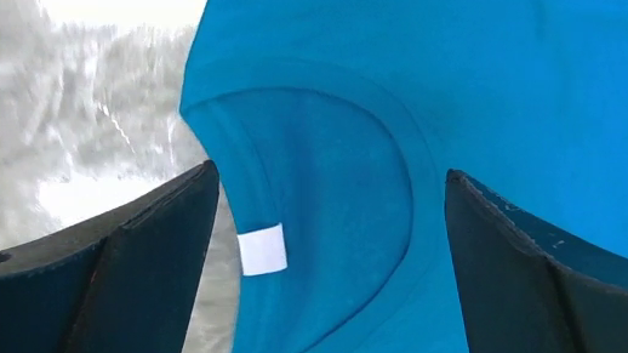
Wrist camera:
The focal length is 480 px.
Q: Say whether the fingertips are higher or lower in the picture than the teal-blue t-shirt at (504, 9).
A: lower
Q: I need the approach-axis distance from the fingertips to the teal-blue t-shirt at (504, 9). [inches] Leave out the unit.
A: 5.7
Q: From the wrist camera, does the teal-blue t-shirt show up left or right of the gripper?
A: right
